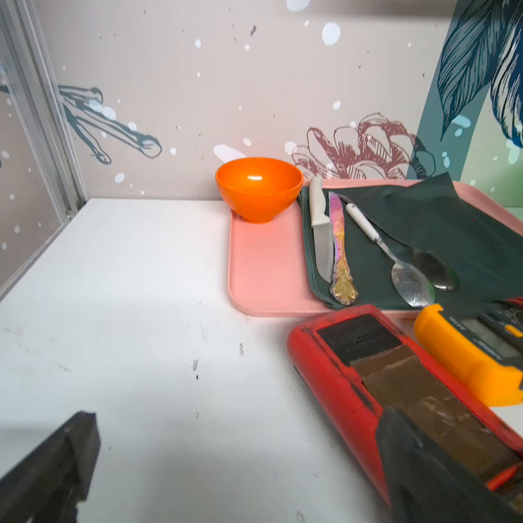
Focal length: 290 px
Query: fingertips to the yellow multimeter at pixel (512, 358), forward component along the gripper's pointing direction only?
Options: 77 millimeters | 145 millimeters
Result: 77 millimeters
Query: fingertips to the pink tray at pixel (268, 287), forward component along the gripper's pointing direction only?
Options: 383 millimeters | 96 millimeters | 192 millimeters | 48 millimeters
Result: 192 millimeters
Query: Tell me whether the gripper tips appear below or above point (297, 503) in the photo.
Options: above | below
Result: above
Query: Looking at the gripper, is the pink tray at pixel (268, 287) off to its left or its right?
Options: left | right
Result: right
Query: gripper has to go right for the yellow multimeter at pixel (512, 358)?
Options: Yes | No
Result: Yes
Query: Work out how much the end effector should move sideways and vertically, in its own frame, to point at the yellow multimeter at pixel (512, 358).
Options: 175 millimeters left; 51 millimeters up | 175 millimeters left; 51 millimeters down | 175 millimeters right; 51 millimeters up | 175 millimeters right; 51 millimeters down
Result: 175 millimeters right; 51 millimeters down
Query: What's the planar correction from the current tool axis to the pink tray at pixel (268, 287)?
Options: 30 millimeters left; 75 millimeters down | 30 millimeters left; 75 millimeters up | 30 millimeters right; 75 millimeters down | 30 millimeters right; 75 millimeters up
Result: 30 millimeters right; 75 millimeters down
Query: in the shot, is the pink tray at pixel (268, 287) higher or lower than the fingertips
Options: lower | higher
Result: higher
